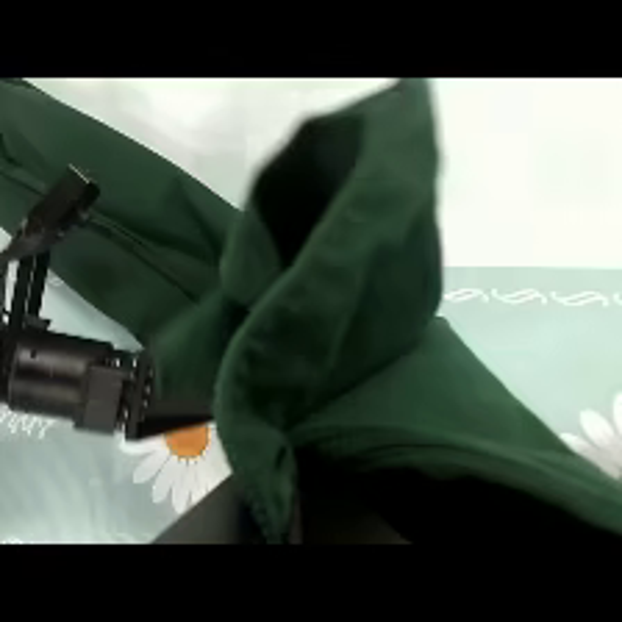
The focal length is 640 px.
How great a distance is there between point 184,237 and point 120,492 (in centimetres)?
21.5

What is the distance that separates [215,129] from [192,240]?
0.097m

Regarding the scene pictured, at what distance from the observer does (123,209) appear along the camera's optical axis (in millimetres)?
462

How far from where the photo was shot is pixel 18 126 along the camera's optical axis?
0.481 m

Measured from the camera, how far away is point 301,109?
18.05 inches

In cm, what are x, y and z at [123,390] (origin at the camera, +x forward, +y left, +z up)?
(36.1, 8.3, -2.5)

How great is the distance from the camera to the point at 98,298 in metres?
0.486

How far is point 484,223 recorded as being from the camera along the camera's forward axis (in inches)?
16.30

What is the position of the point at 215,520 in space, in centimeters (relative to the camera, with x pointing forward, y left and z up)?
(14.0, 1.2, -3.9)

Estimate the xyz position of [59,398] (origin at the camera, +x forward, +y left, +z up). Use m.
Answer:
(0.364, 0.120, -0.030)

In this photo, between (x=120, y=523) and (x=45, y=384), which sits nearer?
(x=45, y=384)

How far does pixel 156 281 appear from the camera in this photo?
1.521 ft

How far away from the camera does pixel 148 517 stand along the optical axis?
50.7 centimetres

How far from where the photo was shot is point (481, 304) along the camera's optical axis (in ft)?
1.361

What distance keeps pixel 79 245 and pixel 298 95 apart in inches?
7.68

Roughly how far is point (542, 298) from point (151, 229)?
270mm

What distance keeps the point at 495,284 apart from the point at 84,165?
0.992 feet

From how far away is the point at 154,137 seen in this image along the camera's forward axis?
0.509m

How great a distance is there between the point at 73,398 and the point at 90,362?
0.023 meters
